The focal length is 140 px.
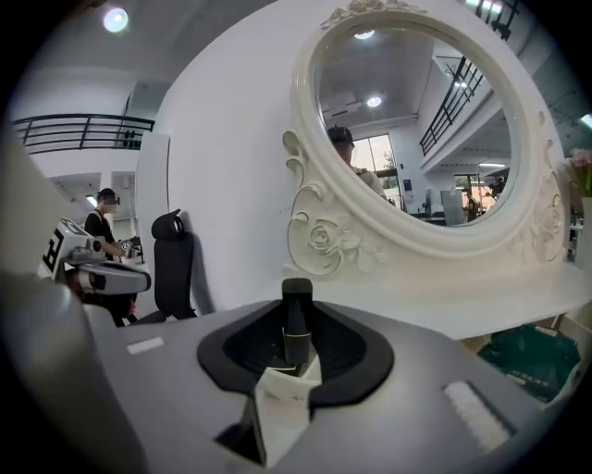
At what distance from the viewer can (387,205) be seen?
196 millimetres

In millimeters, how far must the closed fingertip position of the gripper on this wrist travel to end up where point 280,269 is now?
280

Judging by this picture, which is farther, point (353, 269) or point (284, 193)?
point (284, 193)

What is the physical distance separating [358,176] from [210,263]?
27.12 inches

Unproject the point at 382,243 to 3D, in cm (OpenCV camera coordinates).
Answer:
(14.3, 1.5, 21.8)

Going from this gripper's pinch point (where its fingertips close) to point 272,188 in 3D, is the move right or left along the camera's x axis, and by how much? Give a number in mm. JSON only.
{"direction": "left", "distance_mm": 63}

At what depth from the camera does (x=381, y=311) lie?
164mm

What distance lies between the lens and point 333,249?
0.246 meters

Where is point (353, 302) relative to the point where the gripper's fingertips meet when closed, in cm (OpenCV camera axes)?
(9.5, 5.6, 9.5)

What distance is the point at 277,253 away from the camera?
37.8cm

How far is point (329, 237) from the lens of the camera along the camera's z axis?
0.240 metres

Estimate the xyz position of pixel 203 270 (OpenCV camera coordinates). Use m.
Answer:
(-0.516, 0.199, 0.656)

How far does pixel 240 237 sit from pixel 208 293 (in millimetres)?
505

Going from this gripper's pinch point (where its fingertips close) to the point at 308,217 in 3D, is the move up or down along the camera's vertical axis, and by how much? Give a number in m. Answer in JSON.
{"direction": "up", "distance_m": 0.087}

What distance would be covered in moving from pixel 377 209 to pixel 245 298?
52.4cm

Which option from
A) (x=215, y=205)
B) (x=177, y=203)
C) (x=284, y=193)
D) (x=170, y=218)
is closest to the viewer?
(x=284, y=193)

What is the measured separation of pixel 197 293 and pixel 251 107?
1.048 m

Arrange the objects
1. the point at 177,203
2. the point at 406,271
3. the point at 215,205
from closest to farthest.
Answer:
the point at 406,271 < the point at 215,205 < the point at 177,203

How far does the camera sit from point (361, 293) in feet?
0.721

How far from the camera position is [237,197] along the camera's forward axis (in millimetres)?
435

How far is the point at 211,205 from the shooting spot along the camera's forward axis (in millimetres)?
523

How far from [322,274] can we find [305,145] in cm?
25.7

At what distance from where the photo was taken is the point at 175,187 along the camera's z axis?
77.0 cm

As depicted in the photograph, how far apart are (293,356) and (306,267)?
0.189 metres

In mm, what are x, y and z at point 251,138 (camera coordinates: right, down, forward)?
(-149, -299, 375)

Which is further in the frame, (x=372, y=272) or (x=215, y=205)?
(x=215, y=205)

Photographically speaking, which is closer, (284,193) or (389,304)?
(389,304)
